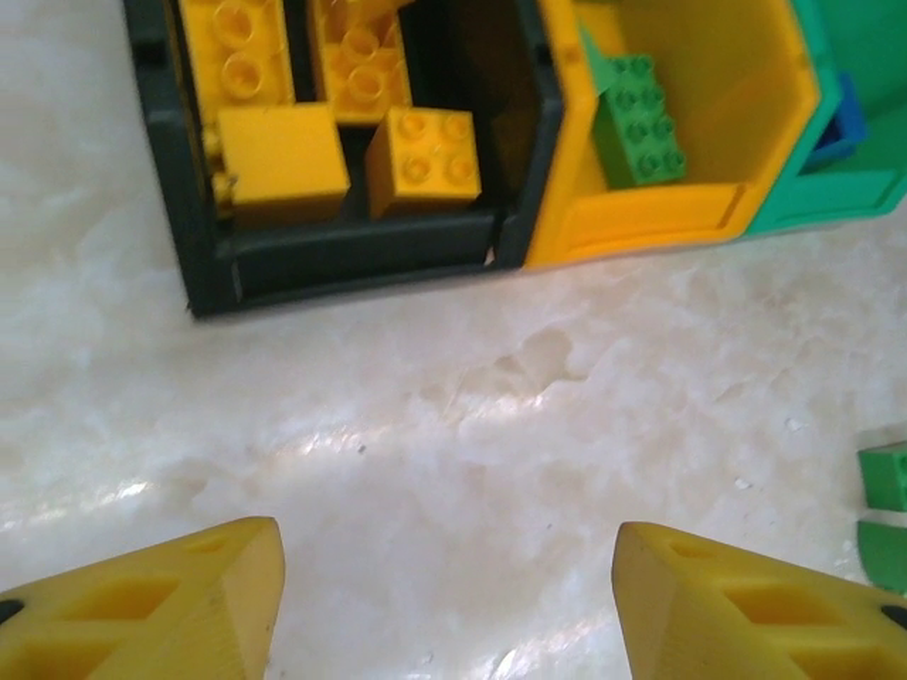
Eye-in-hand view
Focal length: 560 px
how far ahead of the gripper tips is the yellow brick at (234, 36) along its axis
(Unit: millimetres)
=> 149 millimetres
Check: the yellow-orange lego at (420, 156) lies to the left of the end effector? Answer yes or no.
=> yes
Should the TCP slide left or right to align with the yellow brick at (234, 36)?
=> left
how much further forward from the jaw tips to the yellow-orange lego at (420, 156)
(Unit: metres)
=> 0.132 metres
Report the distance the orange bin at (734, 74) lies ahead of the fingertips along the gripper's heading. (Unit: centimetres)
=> 20.0 centimetres
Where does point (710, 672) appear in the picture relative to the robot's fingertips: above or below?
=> below
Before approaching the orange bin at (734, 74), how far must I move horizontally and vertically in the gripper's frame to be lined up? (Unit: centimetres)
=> right: 12.4 centimetres / up: 7.2 centimetres
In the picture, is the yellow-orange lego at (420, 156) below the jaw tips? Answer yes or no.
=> no
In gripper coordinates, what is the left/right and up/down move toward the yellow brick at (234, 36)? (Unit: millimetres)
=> left: 75 millimetres / up: 84 millimetres
